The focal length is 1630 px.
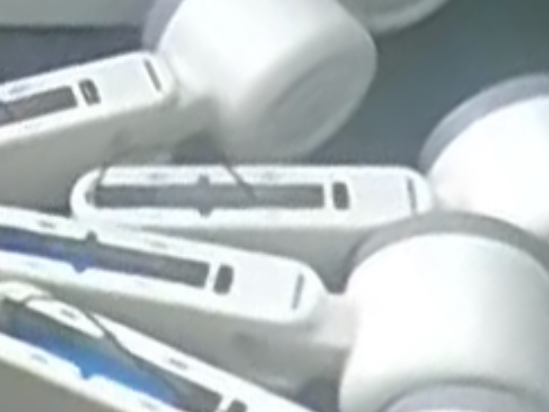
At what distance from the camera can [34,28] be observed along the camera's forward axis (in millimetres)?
555

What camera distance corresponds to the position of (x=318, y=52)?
503 millimetres

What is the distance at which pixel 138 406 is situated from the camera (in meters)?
0.408

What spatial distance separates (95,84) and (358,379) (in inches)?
4.68

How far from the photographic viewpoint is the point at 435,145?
19.43 inches

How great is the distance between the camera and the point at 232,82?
49.5 centimetres

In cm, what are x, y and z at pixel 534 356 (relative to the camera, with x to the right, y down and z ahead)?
(7.0, 4.1, 45.7)

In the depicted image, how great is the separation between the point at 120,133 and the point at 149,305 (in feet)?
0.223

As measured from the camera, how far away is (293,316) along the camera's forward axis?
438mm

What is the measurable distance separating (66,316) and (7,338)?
1.7 cm

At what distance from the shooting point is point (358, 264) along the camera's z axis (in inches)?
18.04

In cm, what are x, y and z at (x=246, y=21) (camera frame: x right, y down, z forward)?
(-0.9, -5.6, 49.7)

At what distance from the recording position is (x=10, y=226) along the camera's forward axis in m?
0.444

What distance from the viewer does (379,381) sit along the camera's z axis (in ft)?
1.441

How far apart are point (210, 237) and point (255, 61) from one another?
0.215ft

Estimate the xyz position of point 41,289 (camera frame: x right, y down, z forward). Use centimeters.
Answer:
(-6.3, 2.2, 43.7)
